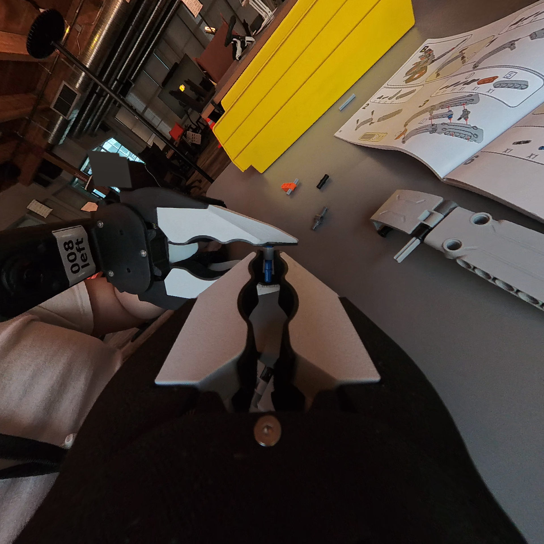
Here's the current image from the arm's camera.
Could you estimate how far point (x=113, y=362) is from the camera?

about 27.7 cm

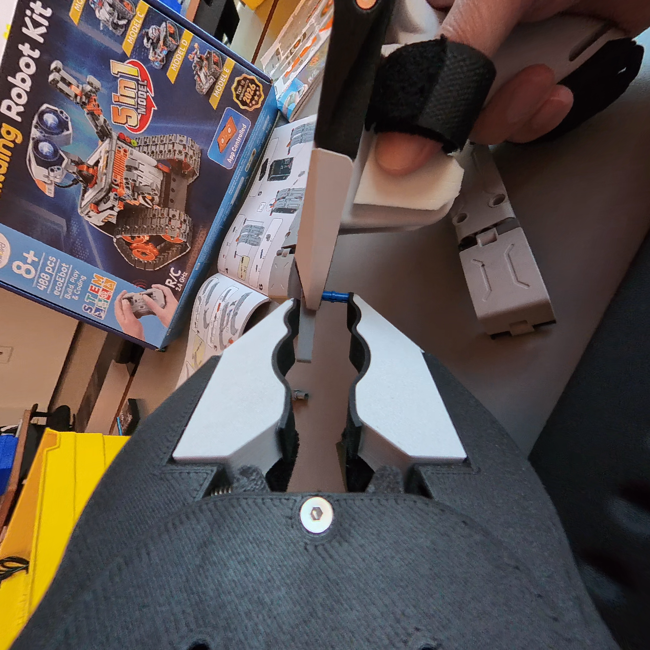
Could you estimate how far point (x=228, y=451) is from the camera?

about 6.5 cm

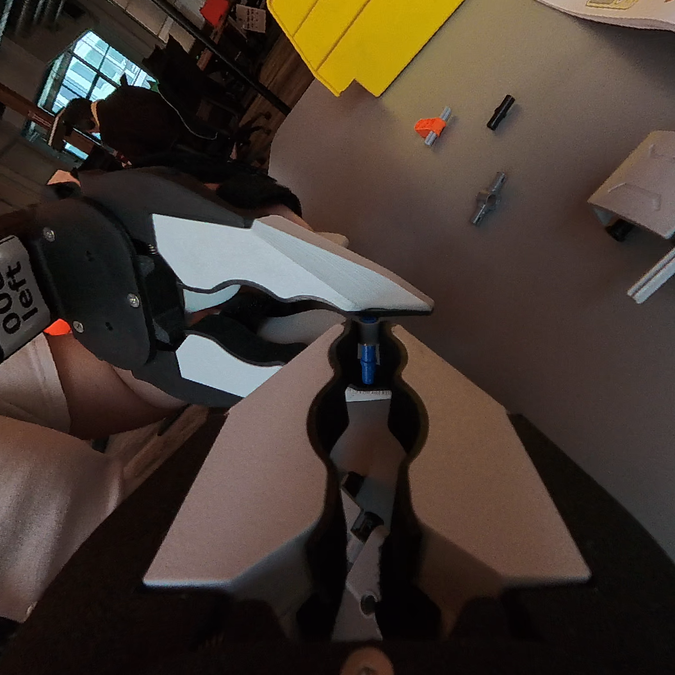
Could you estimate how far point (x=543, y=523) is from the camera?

about 6.8 cm

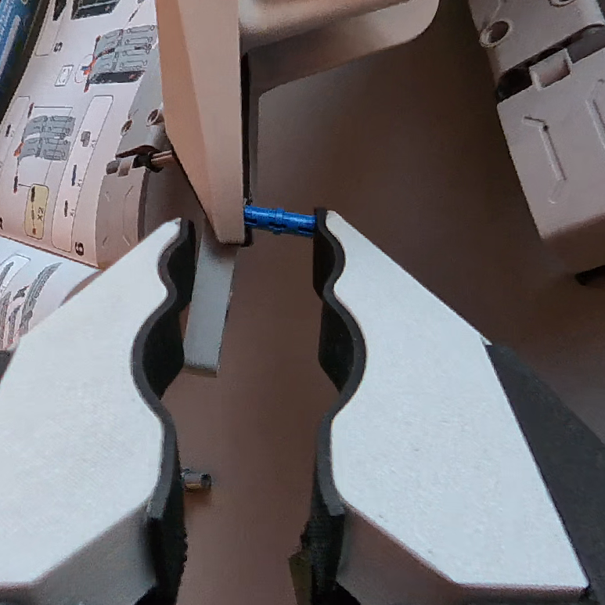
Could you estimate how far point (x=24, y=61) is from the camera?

about 34.1 cm

